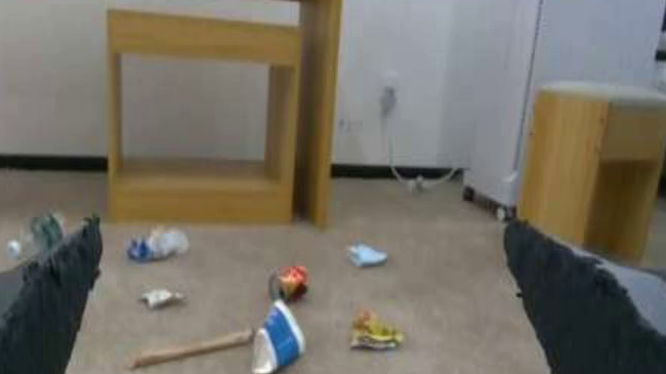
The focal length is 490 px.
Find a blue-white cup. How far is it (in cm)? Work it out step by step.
Location: (280, 342)
Edges: (257, 330), (299, 356)
Apparent span = √((299 - 257)² + (356 - 330)²) = 49 px
Physical span ≈ 9.6 cm
Depth = focal length · physical span / apparent span = 490 · 9.6 / 49 = 96.0 cm
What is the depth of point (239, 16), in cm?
204.8
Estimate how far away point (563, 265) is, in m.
0.106
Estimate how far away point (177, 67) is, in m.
2.020
